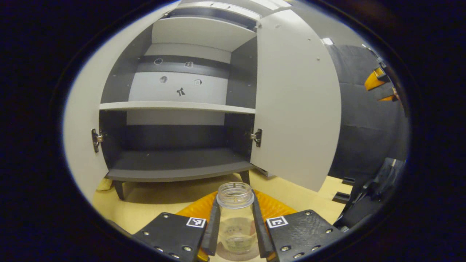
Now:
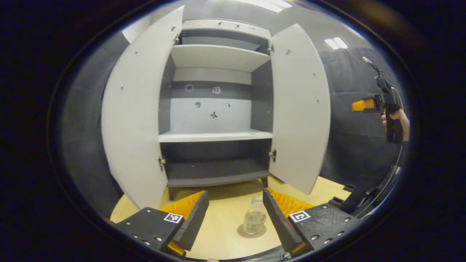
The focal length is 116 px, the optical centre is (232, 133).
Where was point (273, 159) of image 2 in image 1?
[257, 144]
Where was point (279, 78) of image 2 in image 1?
[265, 48]
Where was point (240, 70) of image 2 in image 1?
[220, 48]
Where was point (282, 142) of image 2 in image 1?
[269, 121]
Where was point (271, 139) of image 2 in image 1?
[253, 116]
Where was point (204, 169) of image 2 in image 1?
[162, 159]
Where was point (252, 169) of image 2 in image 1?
[227, 159]
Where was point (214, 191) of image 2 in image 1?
[177, 191]
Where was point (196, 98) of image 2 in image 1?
[164, 72]
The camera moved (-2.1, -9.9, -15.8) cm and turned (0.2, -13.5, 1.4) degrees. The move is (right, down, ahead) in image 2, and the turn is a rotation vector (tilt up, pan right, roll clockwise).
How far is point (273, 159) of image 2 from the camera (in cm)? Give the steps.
In image 1: (257, 144)
Lens distortion: too large to triangulate
Depth ~ 53.2 cm
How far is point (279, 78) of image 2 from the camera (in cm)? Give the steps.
In image 1: (265, 48)
Lens distortion: too large to triangulate
Depth ~ 45.7 cm
